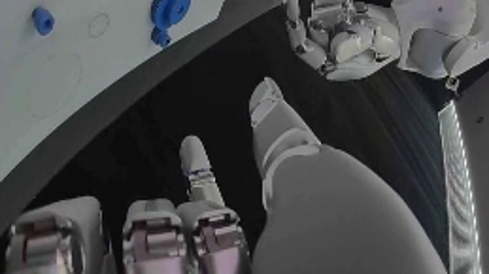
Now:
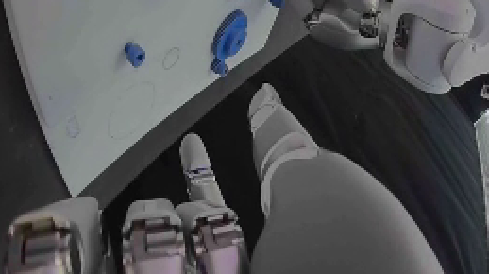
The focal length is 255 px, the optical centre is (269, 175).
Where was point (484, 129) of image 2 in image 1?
[448, 120]
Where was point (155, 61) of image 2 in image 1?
[78, 29]
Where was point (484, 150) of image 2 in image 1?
[447, 140]
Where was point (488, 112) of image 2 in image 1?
[452, 103]
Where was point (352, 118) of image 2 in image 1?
[314, 100]
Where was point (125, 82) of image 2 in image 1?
[41, 53]
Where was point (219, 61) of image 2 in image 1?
[160, 30]
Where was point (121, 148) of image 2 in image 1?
[47, 128]
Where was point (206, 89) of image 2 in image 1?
[147, 63]
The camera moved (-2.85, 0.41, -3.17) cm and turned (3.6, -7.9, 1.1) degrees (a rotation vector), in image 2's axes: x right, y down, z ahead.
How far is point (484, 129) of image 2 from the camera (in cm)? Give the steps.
Same point in image 1: (448, 120)
Lens distortion: too large to triangulate
Depth by eye ≈ 238.4 cm
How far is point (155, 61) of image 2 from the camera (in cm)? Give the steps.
Same point in image 1: (78, 29)
Lens distortion: too large to triangulate
Depth by eye ≈ 22.5 cm
